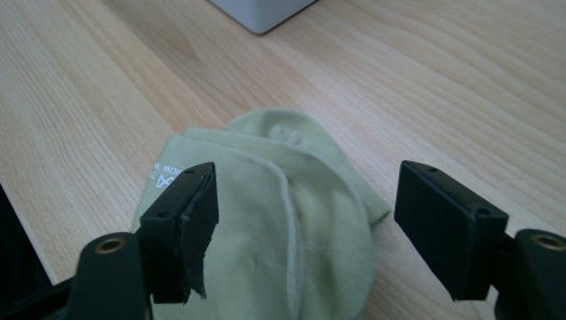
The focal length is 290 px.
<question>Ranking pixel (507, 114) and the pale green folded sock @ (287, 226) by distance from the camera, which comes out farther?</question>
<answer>Farther: pixel (507, 114)</answer>
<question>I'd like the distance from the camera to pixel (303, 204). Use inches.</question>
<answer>That's 3.9 inches.</answer>
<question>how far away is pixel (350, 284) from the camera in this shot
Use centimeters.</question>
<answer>Pixel (350, 284) sits about 8.9 centimeters away.</answer>
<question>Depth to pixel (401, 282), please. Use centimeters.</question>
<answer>11.9 centimeters.</answer>
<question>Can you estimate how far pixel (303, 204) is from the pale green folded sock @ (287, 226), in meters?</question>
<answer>Looks like 0.011 meters.</answer>
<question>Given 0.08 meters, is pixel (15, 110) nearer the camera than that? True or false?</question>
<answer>false</answer>
